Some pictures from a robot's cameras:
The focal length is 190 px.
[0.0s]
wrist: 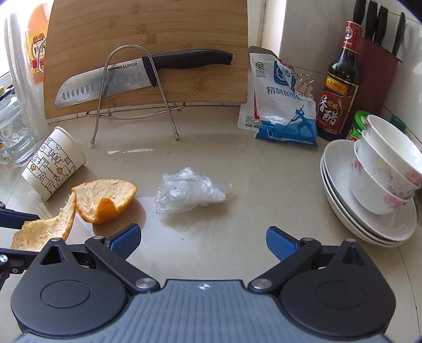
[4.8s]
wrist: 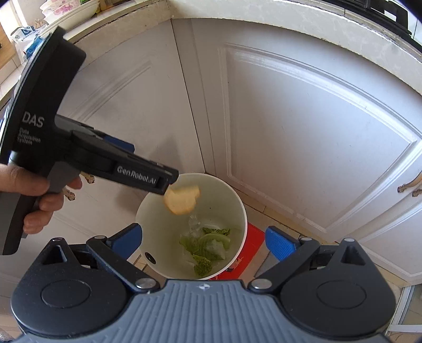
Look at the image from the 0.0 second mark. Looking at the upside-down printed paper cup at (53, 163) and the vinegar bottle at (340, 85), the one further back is the vinegar bottle.
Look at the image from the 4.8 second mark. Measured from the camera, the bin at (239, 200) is 40.0 centimetres away.
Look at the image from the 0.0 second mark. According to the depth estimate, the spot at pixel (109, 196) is 18.7 centimetres from the camera.
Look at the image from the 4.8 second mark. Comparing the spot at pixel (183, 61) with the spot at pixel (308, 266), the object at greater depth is the spot at pixel (183, 61).
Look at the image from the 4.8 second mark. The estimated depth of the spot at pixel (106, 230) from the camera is 49.6 centimetres.
